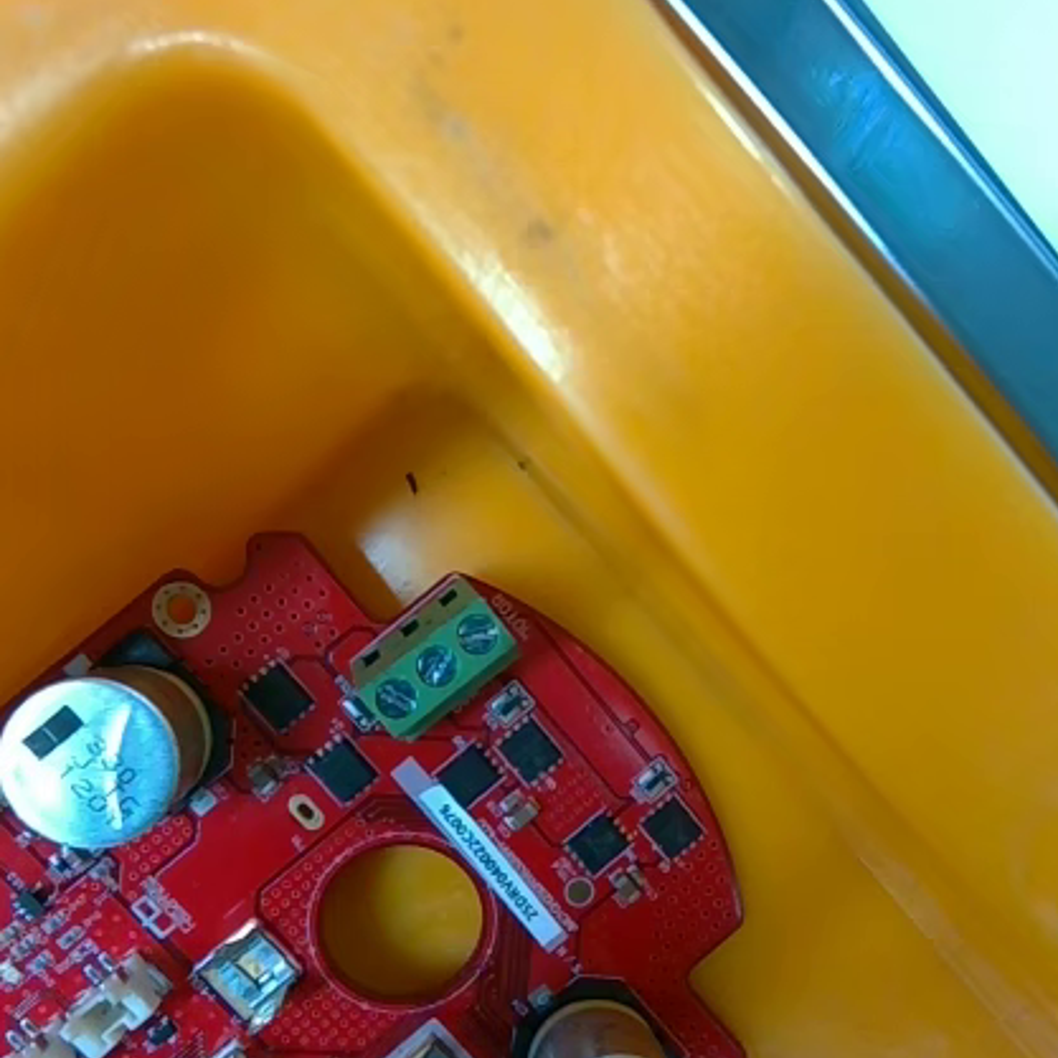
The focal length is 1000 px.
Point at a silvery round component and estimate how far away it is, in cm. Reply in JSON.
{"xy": [112, 754], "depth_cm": 9.3}
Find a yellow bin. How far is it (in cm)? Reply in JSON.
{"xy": [404, 234], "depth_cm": 5.2}
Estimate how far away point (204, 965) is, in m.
0.111
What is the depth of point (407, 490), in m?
0.118
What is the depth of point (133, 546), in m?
0.099
